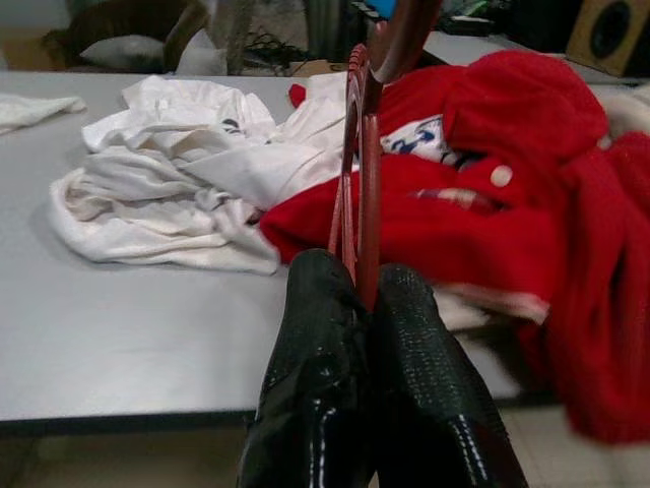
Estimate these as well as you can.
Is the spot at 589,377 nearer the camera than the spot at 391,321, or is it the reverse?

the spot at 391,321

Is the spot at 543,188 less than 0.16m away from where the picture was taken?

nope

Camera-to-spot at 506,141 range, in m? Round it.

approximately 0.26m

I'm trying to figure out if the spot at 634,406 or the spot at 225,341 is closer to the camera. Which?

the spot at 634,406

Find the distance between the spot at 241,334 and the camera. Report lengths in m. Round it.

approximately 0.25m

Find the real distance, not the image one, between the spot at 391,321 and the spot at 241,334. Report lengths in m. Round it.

approximately 0.19m

